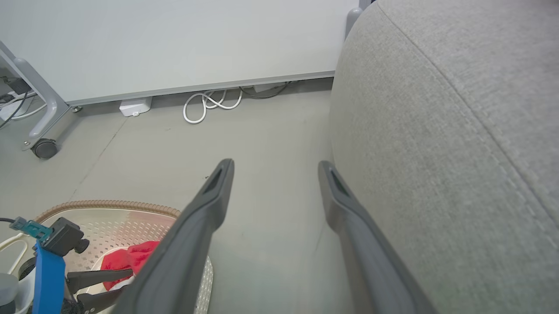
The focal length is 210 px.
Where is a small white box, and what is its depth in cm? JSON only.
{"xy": [136, 107], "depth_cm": 71.3}
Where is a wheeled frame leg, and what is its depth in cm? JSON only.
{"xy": [44, 148], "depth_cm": 61.1}
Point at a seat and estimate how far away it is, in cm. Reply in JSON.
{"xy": [458, 131], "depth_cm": 11.8}
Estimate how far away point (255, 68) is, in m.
0.624
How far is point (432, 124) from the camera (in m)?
0.133
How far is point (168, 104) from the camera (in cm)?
74.6
